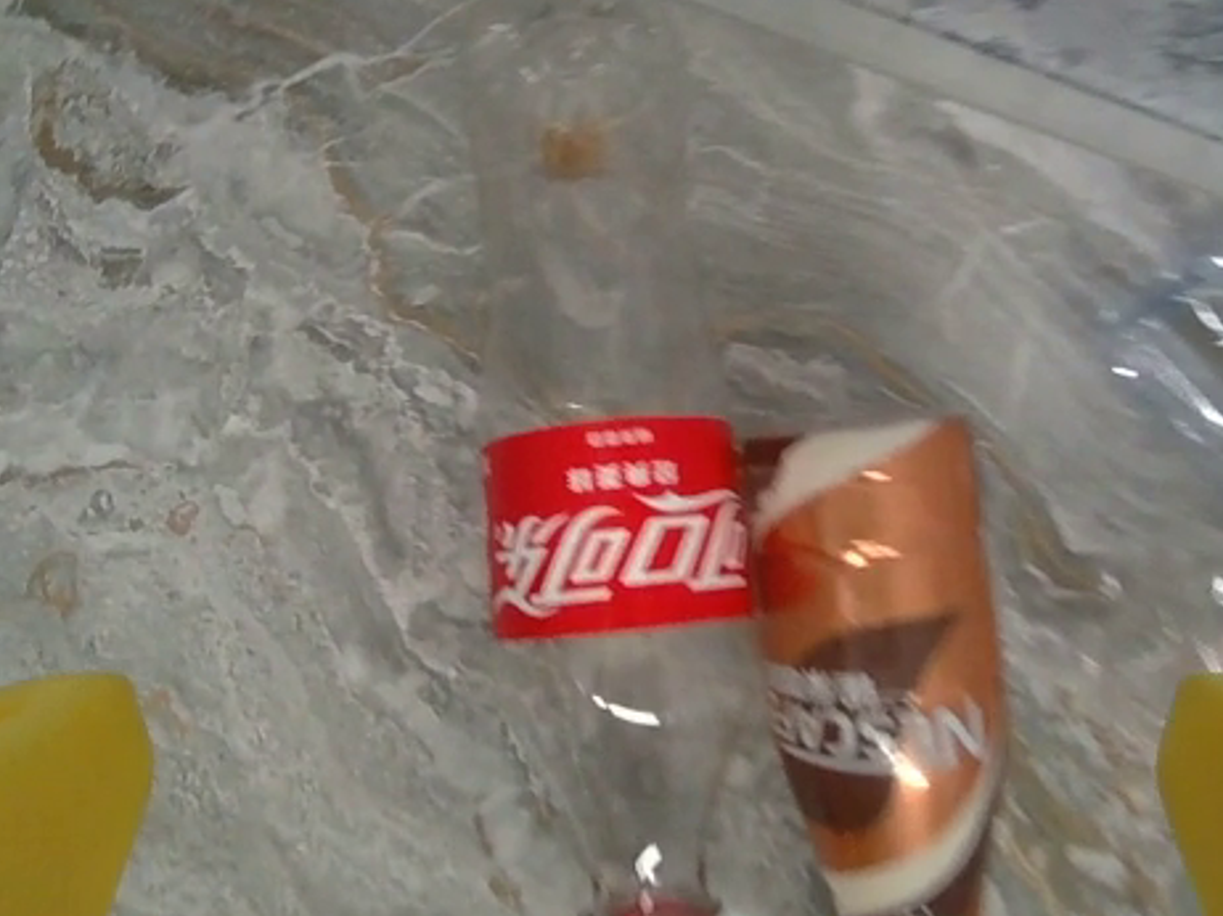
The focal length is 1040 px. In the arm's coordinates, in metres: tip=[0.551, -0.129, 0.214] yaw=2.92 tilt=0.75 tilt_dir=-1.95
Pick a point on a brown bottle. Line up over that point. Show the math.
Brown bottle: at (874, 660)
Going straight down, the gripper lands at: (548, 685)
Error right in the image ≈ 0.067 m
Error up in the image ≈ 0.006 m
Image right, in the arm's axes = (cos(yaw), sin(yaw)) = (cos(2.92), sin(2.92)) = (-0.976, 0.220)
Image up, in the arm's axes = (-sin(yaw), cos(yaw)) = (-0.220, -0.976)
Move = error right * image right + error up * image up = 0.067 * (-0.976, 0.220) + 0.006 * (-0.220, -0.976) = (-0.067, 0.009) m
New position = tip + move = (0.551, -0.129) + (-0.067, 0.009) = (0.484, -0.120) m
Distance to move = sqrt((-0.067)^2 + 0.009^2) = 0.068 m
Already lined up (within 0.02 m)? 0.068 >= 0.02, so no
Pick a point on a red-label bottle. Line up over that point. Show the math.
Red-label bottle: at (612, 559)
Going straight down, the gripper lands at: (548, 685)
Error right in the image ≈ 0.010 m
Error up in the image ≈ 0.027 m
Image right, in the arm's axes = (cos(yaw), sin(yaw)) = (cos(2.92), sin(2.92)) = (-0.976, 0.220)
Image up, in the arm's axes = (-sin(yaw), cos(yaw)) = (-0.220, -0.976)
Move = error right * image right + error up * image up = 0.010 * (-0.976, 0.220) + 0.027 * (-0.220, -0.976) = (-0.016, -0.024) m
New position = tip + move = (0.551, -0.129) + (-0.016, -0.024) = (0.535, -0.153) m
Distance to move = sqrt((-0.016)^2 + (-0.024)^2) = 0.029 m
Already lined up (within 0.02 m)? 0.029 >= 0.02, so no
